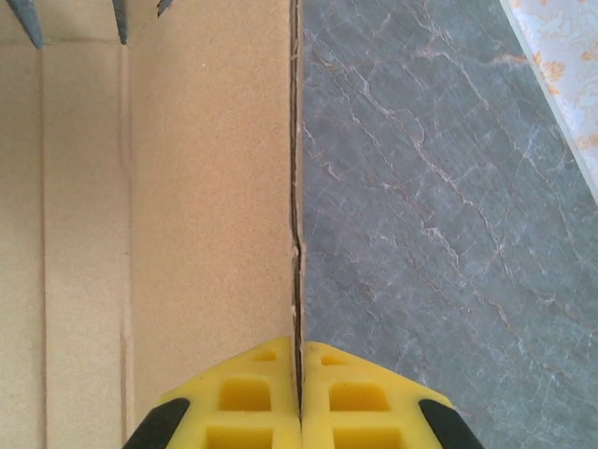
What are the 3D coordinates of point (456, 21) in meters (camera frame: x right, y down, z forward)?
(0.123, -0.160, 0.289)

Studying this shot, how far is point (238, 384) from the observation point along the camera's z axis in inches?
2.79

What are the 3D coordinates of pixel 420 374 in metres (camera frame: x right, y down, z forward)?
(0.089, 0.117, 0.277)

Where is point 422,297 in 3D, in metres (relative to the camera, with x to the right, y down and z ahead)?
(0.092, 0.058, 0.278)

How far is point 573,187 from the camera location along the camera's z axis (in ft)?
1.03

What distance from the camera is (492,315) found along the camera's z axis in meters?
0.29

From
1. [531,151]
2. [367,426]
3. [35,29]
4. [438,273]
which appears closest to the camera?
[367,426]

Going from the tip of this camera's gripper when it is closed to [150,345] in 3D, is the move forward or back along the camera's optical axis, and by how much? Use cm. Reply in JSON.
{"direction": "forward", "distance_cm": 12.6}

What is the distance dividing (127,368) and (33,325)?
0.193ft

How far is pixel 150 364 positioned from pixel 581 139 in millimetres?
386

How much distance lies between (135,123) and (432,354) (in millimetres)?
265

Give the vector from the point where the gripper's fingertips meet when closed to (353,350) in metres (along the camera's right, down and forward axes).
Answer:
(0.037, 0.058, 0.171)

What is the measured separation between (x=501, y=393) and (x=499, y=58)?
0.27 meters

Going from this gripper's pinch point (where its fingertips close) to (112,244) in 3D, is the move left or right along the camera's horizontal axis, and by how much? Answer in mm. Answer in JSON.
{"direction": "left", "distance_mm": 116}

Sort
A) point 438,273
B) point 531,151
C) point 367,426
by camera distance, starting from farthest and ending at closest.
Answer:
1. point 531,151
2. point 438,273
3. point 367,426

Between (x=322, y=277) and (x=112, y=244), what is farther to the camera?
(x=322, y=277)

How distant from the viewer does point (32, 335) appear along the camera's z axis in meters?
0.21

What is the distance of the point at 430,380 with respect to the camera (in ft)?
0.92

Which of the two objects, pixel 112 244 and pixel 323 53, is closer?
pixel 112 244

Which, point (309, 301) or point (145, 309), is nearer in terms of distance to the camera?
point (145, 309)

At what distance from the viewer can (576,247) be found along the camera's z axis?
315 mm

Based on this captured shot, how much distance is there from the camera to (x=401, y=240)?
0.900 ft

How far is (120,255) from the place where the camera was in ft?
0.73

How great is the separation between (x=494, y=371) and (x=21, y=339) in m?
0.33

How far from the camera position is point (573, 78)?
309 mm

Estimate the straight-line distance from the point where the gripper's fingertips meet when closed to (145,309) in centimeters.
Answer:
16.0

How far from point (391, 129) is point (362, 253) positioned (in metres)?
0.10
